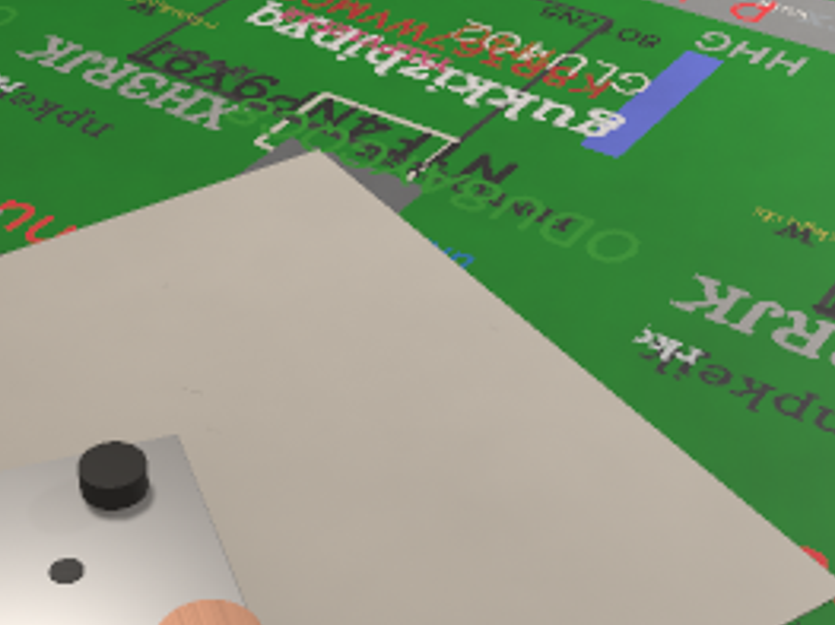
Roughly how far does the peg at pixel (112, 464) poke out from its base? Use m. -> 0.009
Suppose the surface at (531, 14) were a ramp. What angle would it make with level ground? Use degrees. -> 0
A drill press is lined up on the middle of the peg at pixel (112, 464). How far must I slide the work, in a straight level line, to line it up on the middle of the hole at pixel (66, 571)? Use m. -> 0.035
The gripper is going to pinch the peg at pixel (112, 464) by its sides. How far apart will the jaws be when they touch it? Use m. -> 0.020
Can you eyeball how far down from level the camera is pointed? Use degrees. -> 37
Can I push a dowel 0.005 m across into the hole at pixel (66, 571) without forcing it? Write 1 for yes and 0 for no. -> 1
